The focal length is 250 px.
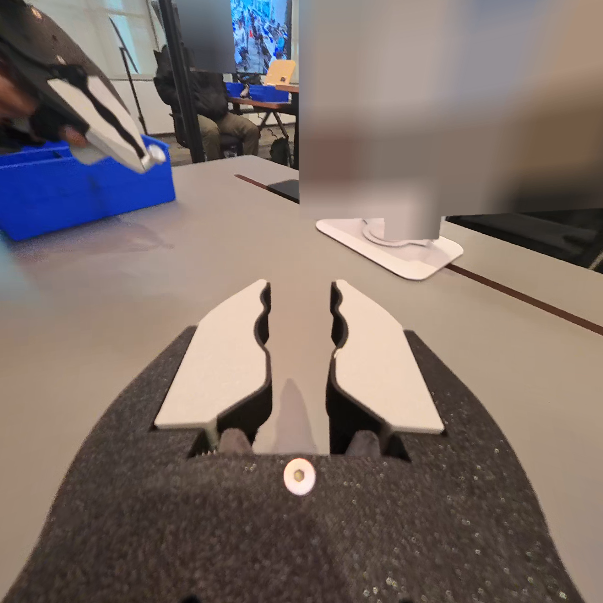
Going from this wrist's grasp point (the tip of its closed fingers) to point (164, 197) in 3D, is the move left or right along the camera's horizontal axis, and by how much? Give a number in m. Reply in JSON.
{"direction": "left", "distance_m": 0.281}

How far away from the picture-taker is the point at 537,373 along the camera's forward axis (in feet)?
0.845

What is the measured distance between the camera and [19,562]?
14.5 centimetres

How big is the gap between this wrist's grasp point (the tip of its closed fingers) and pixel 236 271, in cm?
24.2

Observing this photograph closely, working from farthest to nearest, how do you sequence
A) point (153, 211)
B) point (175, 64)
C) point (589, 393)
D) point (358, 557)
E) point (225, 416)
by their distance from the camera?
point (175, 64) > point (153, 211) > point (589, 393) > point (225, 416) > point (358, 557)

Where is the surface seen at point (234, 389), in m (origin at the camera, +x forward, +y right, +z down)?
(0.070, -0.019, 0.024)

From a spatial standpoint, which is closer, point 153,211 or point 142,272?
point 142,272

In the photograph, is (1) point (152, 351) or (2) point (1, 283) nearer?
(1) point (152, 351)

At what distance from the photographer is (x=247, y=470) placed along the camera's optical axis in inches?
1.96

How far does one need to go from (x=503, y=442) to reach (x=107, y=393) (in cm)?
27.5

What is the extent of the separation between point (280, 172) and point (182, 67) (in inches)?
32.33

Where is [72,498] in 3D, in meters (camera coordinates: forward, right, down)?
(0.049, -0.044, 0.038)

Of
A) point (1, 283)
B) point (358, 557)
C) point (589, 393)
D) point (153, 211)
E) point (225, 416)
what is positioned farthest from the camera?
point (153, 211)

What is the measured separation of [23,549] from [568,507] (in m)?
0.351

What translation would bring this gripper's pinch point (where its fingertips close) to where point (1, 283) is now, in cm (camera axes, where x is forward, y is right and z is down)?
(17.6, -37.9, -1.3)

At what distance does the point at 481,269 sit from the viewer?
39.6 cm

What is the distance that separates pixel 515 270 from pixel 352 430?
46.7 cm

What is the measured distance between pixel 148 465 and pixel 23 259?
19.10 inches

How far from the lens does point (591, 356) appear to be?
27.6 cm

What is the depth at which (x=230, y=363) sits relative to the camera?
78 millimetres

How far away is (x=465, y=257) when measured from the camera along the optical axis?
42.3 centimetres

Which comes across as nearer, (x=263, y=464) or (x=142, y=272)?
(x=263, y=464)

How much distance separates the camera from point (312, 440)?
0.658 ft

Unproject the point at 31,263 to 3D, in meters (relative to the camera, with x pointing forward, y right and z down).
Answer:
(0.352, -0.376, -0.052)

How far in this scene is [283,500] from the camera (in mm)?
46

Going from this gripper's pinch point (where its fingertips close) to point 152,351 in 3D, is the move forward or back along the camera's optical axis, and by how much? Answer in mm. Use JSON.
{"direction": "forward", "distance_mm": 112}

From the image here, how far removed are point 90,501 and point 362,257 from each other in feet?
1.307
